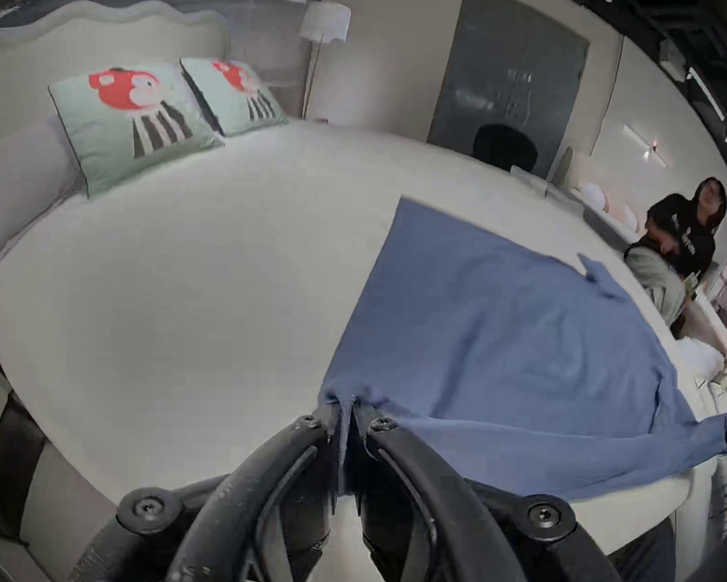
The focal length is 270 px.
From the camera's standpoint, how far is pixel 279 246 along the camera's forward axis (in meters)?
0.307

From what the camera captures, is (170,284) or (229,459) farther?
(170,284)

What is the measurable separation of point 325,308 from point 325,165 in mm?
461

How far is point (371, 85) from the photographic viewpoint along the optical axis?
2.143 metres

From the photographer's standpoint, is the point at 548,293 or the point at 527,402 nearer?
the point at 527,402

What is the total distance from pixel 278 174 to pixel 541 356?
0.540 meters

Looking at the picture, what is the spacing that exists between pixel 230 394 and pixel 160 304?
12.5 centimetres

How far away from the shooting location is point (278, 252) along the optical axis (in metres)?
0.297

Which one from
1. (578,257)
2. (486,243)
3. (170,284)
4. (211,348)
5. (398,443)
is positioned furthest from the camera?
(578,257)

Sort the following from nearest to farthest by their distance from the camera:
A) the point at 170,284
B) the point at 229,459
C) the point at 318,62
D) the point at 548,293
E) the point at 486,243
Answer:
the point at 229,459 < the point at 170,284 < the point at 548,293 < the point at 486,243 < the point at 318,62

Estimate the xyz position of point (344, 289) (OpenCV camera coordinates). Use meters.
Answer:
(-0.020, -0.001, 0.269)

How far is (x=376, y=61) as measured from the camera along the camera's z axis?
1.975m

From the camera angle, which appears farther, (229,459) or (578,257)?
(578,257)

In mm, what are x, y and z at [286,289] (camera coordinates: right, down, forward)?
(-76, -2, 256)

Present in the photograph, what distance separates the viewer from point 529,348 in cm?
24.4

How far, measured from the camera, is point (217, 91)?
0.679 m

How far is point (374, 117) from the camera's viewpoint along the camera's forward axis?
236.0cm

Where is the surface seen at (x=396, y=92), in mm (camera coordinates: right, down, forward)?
(353, -1978, 2163)

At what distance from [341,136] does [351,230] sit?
30.06 inches

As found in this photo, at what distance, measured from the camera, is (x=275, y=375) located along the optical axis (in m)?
0.185

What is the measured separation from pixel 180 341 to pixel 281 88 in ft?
8.313

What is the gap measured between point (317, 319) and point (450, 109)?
9.399ft

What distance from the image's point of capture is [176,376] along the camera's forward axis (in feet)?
0.536
